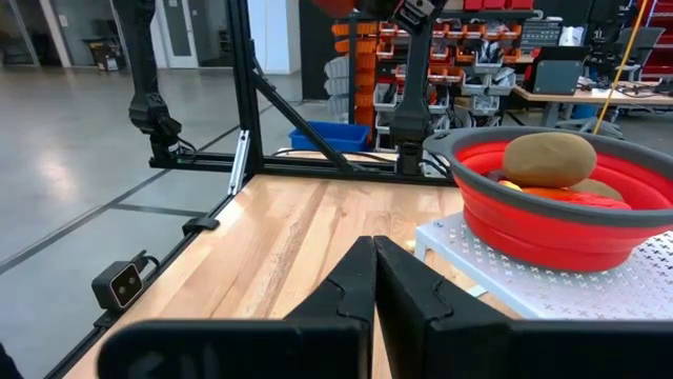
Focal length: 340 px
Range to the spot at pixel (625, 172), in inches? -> The depth is 12.9in.
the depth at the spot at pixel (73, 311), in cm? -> Roughly 151.7cm from the viewpoint.
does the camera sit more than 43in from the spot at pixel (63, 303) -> yes
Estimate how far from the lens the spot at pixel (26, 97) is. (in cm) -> It's about 526.6cm away.
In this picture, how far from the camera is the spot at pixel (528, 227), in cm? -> It's 25.6cm away.
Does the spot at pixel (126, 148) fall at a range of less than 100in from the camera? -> no
